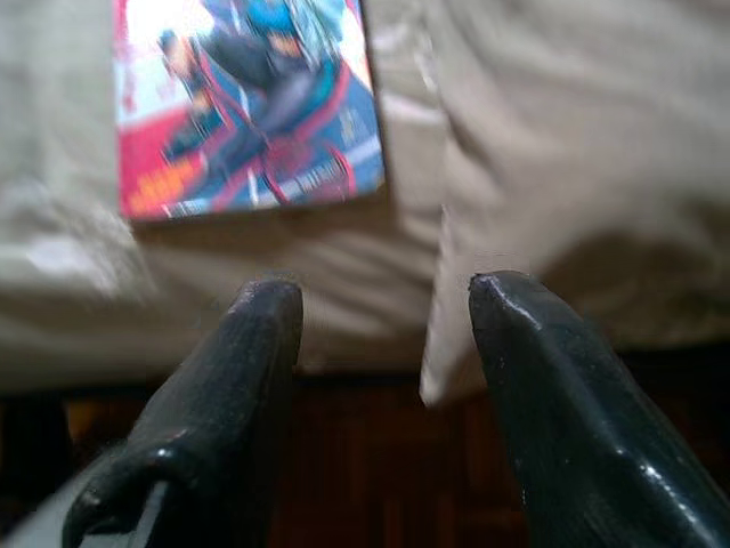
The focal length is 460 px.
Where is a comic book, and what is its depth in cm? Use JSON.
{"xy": [246, 107], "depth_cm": 27.1}
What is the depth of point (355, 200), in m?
0.270
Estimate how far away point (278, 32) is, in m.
0.278
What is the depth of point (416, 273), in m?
0.266
